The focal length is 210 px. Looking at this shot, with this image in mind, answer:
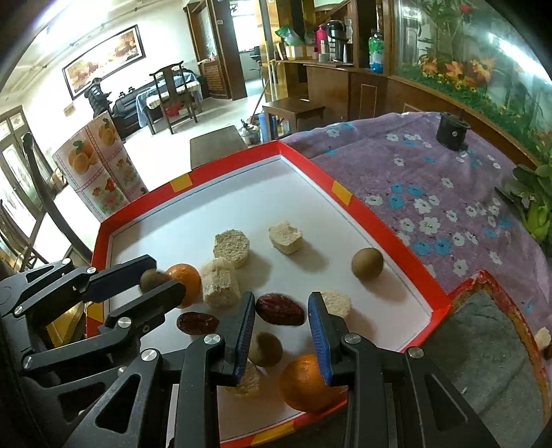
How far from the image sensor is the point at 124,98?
255.2 centimetres

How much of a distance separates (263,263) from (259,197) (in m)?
0.083

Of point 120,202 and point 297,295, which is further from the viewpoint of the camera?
point 120,202

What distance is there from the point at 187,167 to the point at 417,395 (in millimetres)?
1961

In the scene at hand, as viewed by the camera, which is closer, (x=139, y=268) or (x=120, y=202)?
(x=139, y=268)

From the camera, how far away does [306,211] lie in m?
0.199

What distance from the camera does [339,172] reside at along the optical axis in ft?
0.797

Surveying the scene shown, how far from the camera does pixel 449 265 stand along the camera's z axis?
15.2 cm

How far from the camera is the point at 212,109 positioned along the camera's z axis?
271.7 cm

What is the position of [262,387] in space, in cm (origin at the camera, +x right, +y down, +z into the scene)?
(-1.0, 9.1, 11.3)

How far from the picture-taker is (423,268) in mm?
121

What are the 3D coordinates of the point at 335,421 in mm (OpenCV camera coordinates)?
(36, 110, 95)

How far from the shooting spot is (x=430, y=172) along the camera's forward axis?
0.763 ft

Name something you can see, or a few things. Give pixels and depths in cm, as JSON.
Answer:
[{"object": "flowered tabletop", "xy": [431, 179], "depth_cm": 22.3}, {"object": "date", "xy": [280, 309], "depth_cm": 11.5}]

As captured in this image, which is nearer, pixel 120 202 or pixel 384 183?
pixel 384 183

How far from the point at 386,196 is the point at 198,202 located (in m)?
0.213

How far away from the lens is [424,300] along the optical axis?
0.127 metres

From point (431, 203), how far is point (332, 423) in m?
0.239
